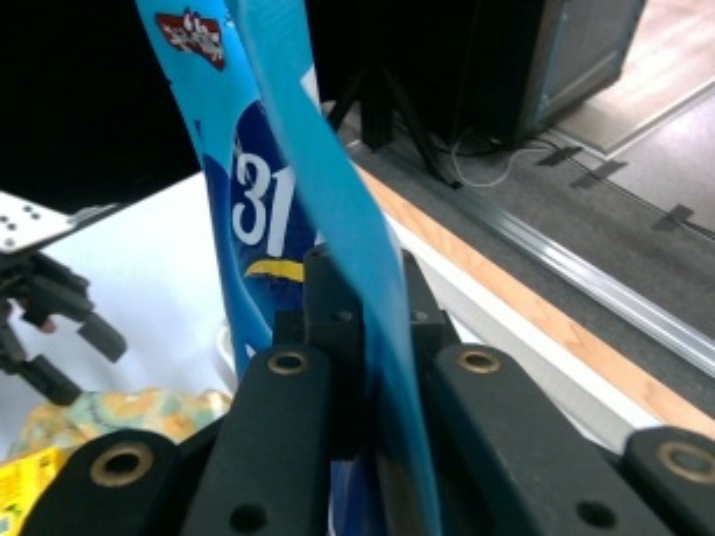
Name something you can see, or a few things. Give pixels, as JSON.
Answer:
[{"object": "blue bag", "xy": [299, 185]}]

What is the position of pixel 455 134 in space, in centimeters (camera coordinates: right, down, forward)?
(31.3, -43.3, 165.8)

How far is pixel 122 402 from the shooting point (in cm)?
32.2

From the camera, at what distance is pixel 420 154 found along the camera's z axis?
1.656 metres

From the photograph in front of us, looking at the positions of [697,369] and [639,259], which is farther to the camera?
[639,259]

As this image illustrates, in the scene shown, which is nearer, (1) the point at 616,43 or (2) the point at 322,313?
(2) the point at 322,313

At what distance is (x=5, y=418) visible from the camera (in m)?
0.436

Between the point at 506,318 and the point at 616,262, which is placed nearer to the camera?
the point at 506,318

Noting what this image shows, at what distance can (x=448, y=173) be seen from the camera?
65.64 inches

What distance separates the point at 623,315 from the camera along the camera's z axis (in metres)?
1.303

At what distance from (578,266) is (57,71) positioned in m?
1.322

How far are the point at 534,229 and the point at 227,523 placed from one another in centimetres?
156.2

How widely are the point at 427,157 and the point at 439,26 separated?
0.389 m

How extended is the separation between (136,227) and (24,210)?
0.864ft

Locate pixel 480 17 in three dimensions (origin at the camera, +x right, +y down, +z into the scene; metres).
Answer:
(0.336, -0.688, 1.408)

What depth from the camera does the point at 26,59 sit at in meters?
0.891

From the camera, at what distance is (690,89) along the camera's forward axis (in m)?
1.961

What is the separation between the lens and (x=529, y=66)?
1428 millimetres
